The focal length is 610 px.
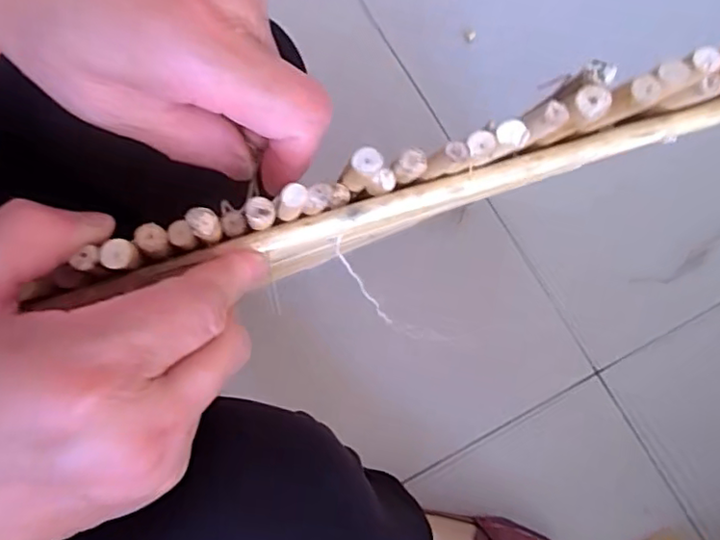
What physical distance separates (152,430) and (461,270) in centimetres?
58.0

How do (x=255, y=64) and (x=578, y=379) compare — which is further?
(x=578, y=379)

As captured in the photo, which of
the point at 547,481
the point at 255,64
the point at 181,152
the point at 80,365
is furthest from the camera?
the point at 547,481

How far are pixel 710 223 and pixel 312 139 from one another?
673 mm

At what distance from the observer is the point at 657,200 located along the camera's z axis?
2.382ft

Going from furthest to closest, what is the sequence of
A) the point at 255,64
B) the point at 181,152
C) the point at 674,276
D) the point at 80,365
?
the point at 674,276
the point at 181,152
the point at 255,64
the point at 80,365

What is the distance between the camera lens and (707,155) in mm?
721

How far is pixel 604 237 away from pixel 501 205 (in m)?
0.129

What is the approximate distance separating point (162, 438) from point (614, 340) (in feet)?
2.054

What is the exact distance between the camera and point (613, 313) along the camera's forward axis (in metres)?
0.696

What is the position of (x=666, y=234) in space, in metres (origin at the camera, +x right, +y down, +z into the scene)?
(0.360, -0.041, 0.719)

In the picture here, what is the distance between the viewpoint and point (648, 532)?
0.611 m

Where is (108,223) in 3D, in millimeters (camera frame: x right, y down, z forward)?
(-79, -14, 191)

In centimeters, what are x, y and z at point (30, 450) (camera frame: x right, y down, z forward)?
(-7.9, 4.3, 14.5)

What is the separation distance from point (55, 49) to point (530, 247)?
0.623m

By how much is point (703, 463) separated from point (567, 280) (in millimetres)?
243

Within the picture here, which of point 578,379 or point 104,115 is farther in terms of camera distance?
point 578,379

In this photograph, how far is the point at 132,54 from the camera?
0.169m

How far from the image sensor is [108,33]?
16.6 cm

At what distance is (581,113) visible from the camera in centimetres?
20.0

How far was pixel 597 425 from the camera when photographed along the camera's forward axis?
64.9 centimetres

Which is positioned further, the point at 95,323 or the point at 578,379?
the point at 578,379

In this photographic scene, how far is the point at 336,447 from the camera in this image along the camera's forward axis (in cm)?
24.1
